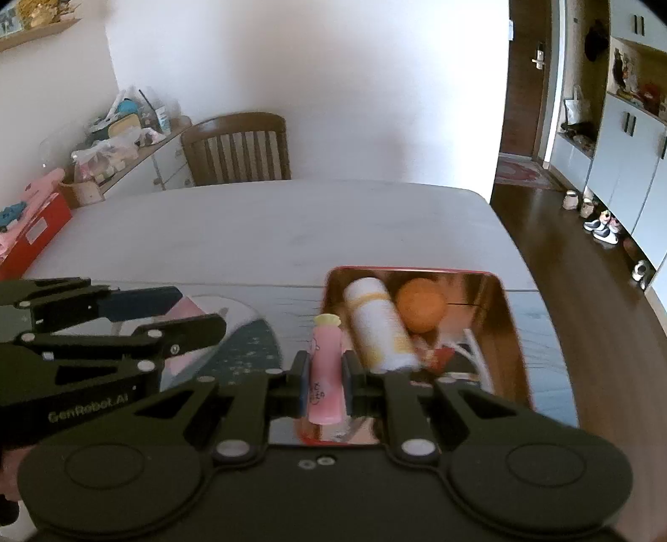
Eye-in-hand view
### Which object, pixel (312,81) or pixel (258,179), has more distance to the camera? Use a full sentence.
Measured from the camera, the farther of pixel (312,81) and pixel (258,179) is pixel (258,179).

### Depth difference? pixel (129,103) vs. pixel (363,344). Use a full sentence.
The additional distance from the camera to pixel (129,103), beyond pixel (363,344), is 701 mm.

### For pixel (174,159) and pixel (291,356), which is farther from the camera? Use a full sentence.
Checking pixel (174,159) against pixel (291,356), the farther from the camera turns out to be pixel (174,159).

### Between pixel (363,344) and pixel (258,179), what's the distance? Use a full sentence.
From pixel (363,344) to pixel (258,179) it is 1113 mm.

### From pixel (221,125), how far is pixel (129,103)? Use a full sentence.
Going straight from pixel (221,125) to pixel (129,103) covers 450 mm.

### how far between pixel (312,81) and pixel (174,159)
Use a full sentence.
The Euclidean distance from pixel (312,81) to pixel (174,159) measures 606 mm.

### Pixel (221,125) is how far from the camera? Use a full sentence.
Judging by eye, pixel (221,125) is 1088 mm from the camera.

